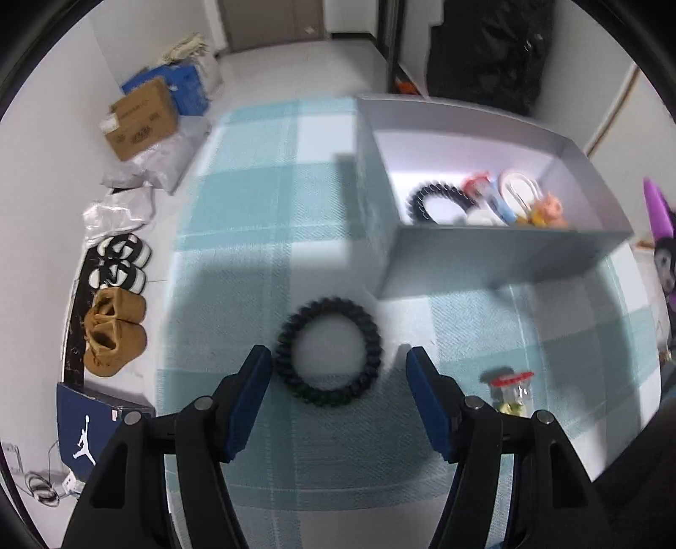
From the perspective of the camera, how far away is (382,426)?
0.109 m

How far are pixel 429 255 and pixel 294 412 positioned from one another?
92mm

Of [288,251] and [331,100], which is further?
[331,100]

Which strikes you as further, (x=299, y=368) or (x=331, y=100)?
(x=331, y=100)

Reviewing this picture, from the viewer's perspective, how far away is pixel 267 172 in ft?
0.565

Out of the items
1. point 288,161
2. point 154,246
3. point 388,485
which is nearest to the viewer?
point 388,485

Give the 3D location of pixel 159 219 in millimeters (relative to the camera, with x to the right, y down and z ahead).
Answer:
(-585, -227, 690)

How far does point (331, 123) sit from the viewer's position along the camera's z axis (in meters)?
0.199

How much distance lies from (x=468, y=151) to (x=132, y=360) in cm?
79.3

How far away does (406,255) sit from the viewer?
93 millimetres

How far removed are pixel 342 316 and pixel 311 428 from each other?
5.8 cm

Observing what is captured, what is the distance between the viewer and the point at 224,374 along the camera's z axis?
117 millimetres

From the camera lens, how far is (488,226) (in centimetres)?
7.9

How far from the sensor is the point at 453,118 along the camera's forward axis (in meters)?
0.126

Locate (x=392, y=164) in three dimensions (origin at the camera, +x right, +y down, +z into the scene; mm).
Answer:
(38, -85, 161)

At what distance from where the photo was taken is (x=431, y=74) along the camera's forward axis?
41.2 cm

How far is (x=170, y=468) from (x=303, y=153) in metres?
0.229

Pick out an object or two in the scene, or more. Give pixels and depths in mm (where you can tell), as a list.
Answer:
- tabletop (271, 211): 157 mm
- black coil bracelet (328, 351)
